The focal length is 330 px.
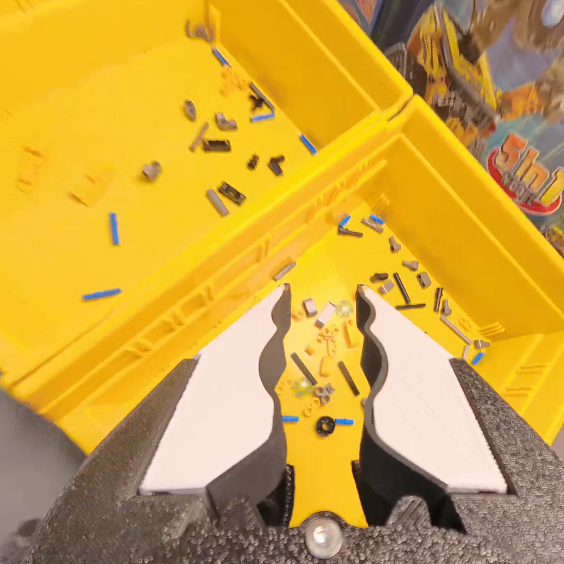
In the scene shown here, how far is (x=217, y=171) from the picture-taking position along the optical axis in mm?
304

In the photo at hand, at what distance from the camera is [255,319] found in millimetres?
112

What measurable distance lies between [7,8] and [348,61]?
215mm

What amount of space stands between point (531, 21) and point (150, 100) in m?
0.276

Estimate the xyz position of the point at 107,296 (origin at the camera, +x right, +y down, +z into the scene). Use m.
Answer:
(-0.121, 0.014, 0.257)

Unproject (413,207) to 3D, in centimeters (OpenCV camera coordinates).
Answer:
(11.4, -6.0, 27.9)

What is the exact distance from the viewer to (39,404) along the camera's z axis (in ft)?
0.522

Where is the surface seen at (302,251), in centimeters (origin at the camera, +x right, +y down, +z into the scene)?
(2.0, -2.3, 28.5)

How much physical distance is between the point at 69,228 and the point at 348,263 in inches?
8.36

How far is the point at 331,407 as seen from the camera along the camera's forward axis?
0.821 feet

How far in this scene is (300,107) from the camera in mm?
315

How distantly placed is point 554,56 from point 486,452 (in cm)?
23.0

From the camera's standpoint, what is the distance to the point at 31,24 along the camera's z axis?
0.267 m

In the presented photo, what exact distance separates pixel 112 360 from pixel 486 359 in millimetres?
290

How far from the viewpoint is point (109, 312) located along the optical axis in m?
0.160

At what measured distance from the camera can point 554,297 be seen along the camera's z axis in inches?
8.78

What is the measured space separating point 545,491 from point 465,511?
17mm

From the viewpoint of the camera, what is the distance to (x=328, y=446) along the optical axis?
0.240m
